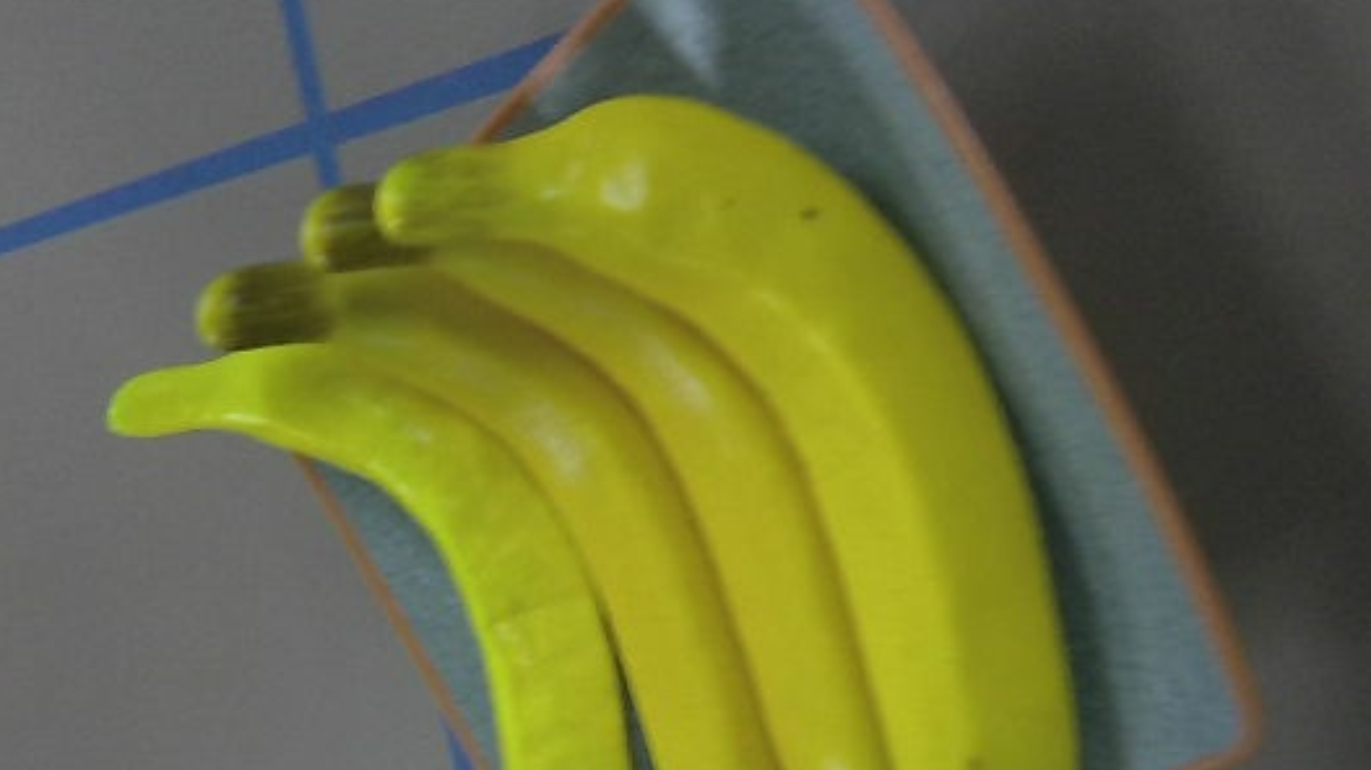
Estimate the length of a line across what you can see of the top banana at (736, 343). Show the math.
Physical size ≈ 16.4 cm
Opposite edges: (549, 129), (1073, 728)
Apparent size = √((1073 - 549)² + (728 - 129)²) = 796 px
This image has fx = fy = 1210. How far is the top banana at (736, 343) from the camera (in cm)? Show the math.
Distance = focal length · physical size / apparent size = 1210 · 16.4 / 796 = 24.9 cm
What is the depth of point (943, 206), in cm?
24.9
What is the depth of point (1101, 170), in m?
0.283
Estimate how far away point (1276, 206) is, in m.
0.267
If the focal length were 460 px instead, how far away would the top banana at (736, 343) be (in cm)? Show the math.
Distance = focal length · physical size / apparent size = 460 · 16.4 / 796 = 9.5 cm
